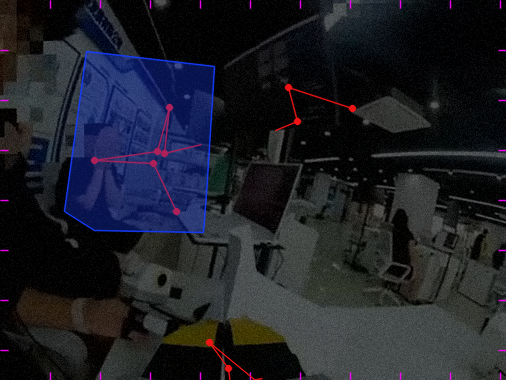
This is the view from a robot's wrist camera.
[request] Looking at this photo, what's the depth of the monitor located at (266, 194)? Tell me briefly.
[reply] 0.81 metres, roughly.
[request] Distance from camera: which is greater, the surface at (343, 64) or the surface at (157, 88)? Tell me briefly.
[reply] It's the surface at (157, 88).
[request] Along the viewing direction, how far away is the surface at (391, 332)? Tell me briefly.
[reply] About 0.50 metres from the camera.
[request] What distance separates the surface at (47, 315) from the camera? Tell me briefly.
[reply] Estimated at 0.24 metres.
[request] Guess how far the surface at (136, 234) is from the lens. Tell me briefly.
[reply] It's 1.48 metres away.
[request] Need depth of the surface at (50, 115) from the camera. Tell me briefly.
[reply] 1.18 metres from the camera.
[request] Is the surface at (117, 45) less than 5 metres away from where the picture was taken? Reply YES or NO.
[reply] YES.
